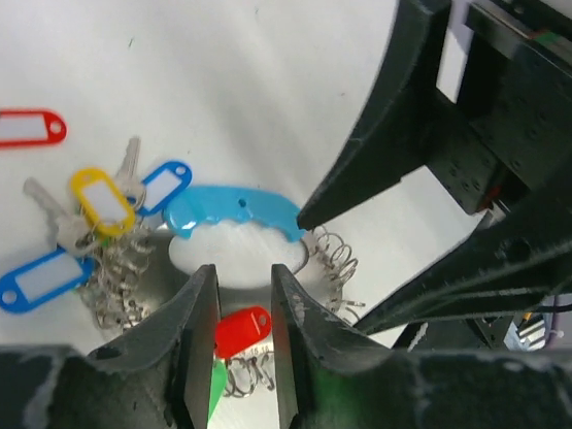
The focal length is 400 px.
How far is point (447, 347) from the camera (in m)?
0.37
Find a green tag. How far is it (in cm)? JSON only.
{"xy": [223, 377], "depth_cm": 22.7}
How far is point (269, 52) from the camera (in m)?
0.35
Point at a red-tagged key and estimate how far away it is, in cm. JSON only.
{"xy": [247, 326], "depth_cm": 25.3}
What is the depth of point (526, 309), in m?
0.18
